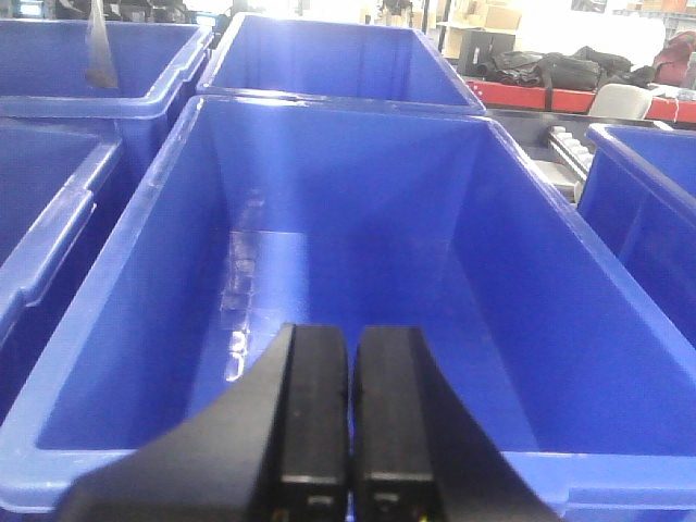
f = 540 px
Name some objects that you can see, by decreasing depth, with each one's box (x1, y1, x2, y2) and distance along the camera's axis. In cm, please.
- blue plastic bin: [198, 14, 485, 114]; 104.5 cm
- blue plastic bin: [0, 20, 212, 182]; 80.6 cm
- blue plastic bin: [0, 97, 696, 520]; 67.5 cm
- blue plastic bin: [579, 125, 696, 345]; 53.7 cm
- blue plastic bin: [0, 120, 129, 425]; 40.7 cm

